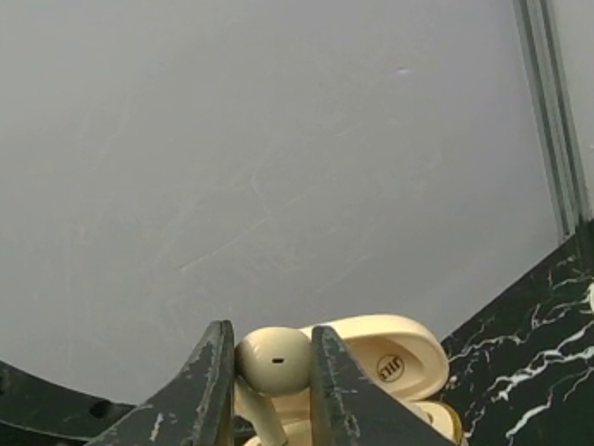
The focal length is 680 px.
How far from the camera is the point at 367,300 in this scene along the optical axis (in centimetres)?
72.5

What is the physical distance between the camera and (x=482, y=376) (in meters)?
0.665

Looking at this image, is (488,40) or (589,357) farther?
(488,40)

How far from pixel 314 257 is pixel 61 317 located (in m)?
0.251

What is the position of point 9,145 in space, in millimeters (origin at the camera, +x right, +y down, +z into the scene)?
(-220, -59, 513)

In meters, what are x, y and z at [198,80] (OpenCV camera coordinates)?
(-0.085, -0.123, 0.586)

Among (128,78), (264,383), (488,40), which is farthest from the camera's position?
(488,40)

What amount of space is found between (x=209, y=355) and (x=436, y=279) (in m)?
0.678

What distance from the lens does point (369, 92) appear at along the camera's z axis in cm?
68.3

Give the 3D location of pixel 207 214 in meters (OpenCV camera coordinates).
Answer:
(-0.081, -0.007, 0.609)

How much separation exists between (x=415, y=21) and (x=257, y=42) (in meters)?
0.186

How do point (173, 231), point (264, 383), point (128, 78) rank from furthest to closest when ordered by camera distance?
point (173, 231) → point (128, 78) → point (264, 383)

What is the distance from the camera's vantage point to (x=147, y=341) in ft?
1.958

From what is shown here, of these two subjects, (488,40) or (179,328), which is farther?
(488,40)

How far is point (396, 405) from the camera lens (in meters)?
0.096

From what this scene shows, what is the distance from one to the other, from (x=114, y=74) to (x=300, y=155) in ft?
0.630

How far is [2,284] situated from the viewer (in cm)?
52.4

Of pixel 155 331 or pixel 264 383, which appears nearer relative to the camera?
pixel 264 383

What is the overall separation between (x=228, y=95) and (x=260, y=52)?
50 millimetres

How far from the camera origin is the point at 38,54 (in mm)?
514

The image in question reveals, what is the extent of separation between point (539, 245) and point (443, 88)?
26.2 cm

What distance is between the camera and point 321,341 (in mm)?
129

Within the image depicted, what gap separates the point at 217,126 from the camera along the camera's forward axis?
60.3 centimetres
